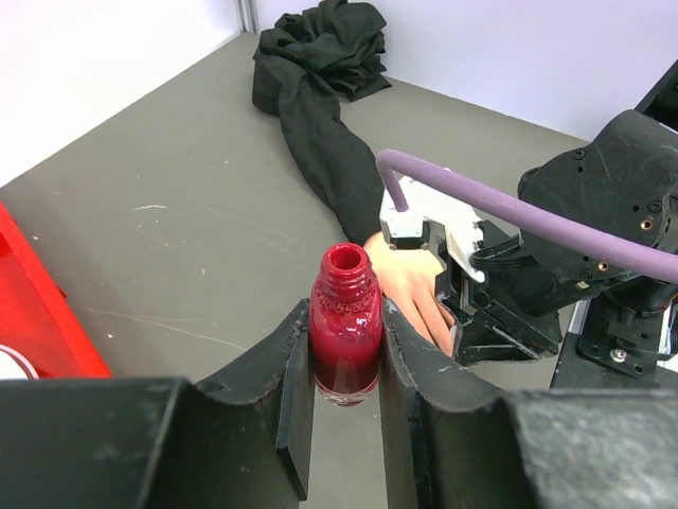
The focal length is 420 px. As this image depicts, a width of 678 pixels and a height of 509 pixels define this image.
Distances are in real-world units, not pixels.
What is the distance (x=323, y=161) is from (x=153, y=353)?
299mm

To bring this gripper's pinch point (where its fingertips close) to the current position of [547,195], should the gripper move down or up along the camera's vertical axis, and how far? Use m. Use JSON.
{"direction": "up", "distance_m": 0.045}

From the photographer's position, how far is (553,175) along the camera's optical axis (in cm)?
17.9

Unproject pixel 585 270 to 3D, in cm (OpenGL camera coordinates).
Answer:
(10.1, -0.7, -17.2)

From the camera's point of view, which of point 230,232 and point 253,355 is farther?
point 230,232

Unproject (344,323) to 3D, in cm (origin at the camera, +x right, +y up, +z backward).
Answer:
(0.0, -1.7, -10.1)

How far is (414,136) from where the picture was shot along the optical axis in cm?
62.0

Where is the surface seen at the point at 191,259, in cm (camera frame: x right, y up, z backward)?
(-17.8, -0.5, -48.0)

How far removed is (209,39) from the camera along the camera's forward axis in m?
0.78

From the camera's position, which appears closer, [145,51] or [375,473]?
[375,473]

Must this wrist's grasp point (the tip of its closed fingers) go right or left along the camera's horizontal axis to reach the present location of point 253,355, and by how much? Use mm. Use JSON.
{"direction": "left", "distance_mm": 22}

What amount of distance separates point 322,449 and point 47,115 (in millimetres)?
595

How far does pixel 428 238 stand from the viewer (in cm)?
25.6

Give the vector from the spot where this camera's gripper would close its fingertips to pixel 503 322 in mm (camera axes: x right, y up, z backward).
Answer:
(102, -25, -118)

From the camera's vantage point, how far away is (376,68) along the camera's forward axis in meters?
0.69

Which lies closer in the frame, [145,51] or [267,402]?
[267,402]

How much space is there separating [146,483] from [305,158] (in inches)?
21.12

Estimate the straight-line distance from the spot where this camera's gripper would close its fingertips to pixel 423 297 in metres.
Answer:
0.28

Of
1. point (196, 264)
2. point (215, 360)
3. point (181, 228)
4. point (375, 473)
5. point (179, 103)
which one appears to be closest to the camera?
point (375, 473)

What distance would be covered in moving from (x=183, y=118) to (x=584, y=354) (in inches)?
24.79

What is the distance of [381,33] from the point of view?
0.68 meters

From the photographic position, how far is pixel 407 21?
2.200 feet

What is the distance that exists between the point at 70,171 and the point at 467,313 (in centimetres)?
57.5

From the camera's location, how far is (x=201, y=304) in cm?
44.4

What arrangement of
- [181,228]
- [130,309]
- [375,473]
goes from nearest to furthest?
[375,473] < [130,309] < [181,228]

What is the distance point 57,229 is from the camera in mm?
507

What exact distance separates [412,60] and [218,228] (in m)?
0.45
